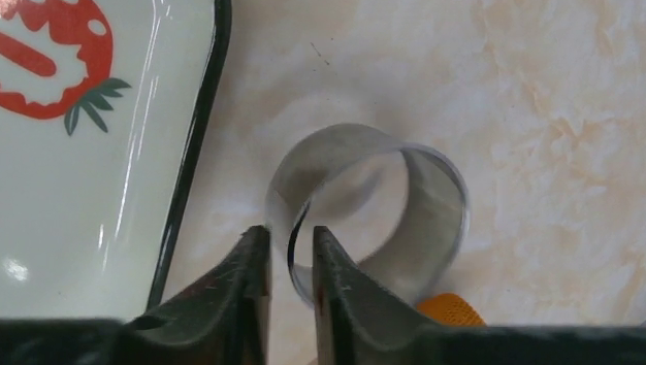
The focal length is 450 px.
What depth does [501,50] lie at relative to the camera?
0.728ft

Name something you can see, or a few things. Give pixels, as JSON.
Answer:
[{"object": "metal ring cutter", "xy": [381, 202]}]

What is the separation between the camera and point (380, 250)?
0.774ft

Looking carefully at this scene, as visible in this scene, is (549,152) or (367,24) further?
(549,152)

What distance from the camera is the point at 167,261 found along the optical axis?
18.2cm

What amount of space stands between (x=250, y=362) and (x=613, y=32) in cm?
26.9

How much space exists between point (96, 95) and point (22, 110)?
2.4 cm

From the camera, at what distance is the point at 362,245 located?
9.11 inches

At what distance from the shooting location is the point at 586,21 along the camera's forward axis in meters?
0.239

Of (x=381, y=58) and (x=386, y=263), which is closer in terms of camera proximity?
(x=381, y=58)

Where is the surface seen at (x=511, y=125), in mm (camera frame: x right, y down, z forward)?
(101, -31, 244)

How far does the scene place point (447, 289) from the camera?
0.271 meters

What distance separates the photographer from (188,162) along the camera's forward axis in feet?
0.560

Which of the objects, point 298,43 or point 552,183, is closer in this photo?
point 298,43

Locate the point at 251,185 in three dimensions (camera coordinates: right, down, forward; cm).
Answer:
(-3.1, 0.1, 19.2)

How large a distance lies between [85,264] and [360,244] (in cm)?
12.7

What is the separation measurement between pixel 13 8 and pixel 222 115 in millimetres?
76

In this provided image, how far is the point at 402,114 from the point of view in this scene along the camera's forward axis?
0.696 ft
